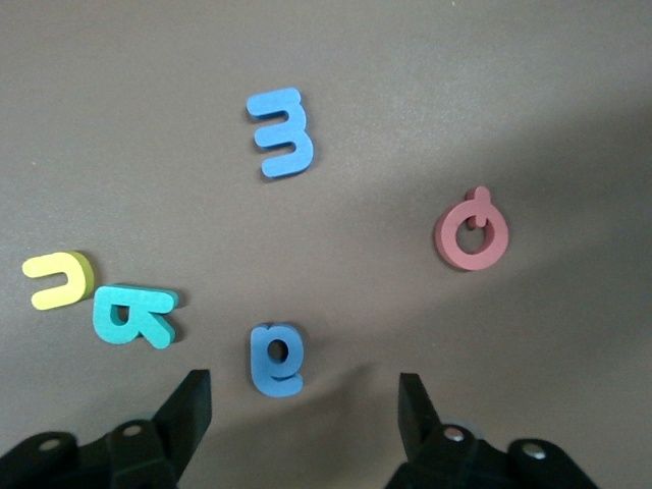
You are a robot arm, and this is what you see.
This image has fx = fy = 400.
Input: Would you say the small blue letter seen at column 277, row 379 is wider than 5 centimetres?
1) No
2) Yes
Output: 1)
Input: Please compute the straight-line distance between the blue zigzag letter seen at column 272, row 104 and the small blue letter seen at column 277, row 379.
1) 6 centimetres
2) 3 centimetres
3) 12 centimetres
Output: 3)
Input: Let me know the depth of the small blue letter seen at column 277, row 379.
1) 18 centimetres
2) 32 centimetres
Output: 1)
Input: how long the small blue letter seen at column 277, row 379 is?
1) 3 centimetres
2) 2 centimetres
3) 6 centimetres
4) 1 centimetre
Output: 1)
